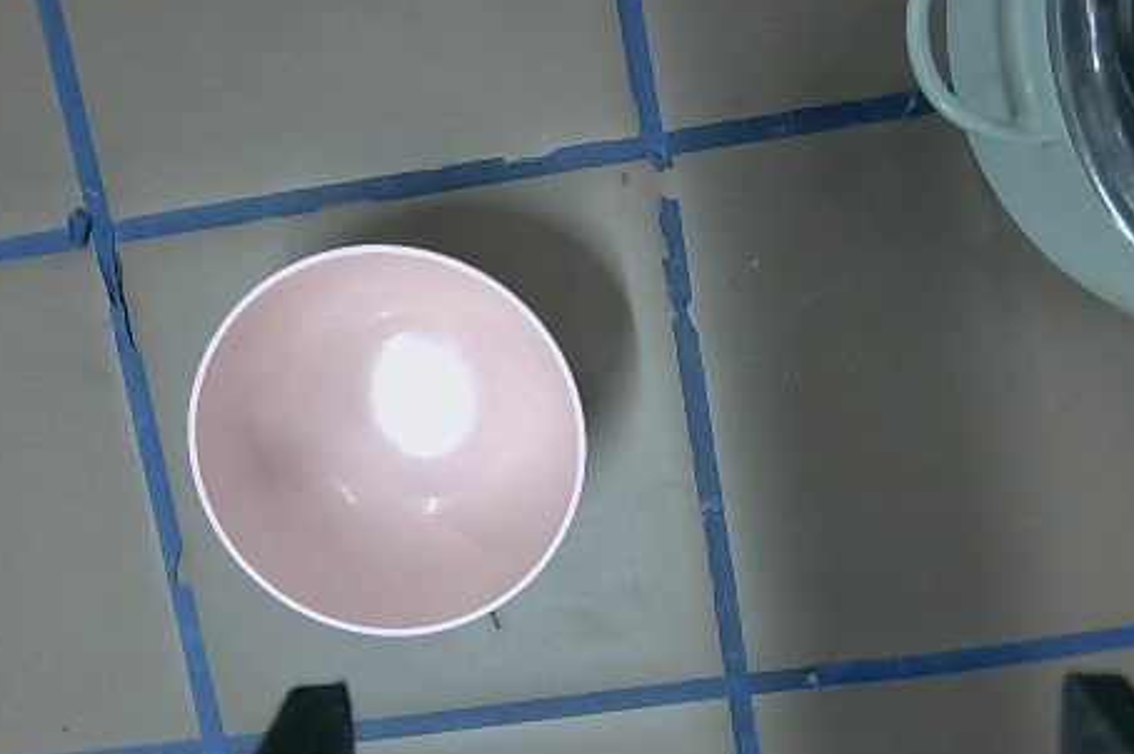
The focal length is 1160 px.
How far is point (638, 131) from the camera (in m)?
0.474
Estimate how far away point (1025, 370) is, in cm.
47.8
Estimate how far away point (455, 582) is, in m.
0.453
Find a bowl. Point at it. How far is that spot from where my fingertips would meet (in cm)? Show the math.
Where the fingertips would meet: pixel (698, 710), depth ≈ 16.0 cm
Bowl: pixel (388, 423), depth ≈ 49.3 cm
Ahead = object depth - fingertip depth = 49.3 - 16.0 = 33.3 cm
Right of the fingertips ≈ -10.8 cm
Down from the fingertips ≈ -0.2 cm
Total distance = √(ahead² + right² + down²) = √(33.3² + (-10.8)² + (-0.2)²) = 35.0 cm
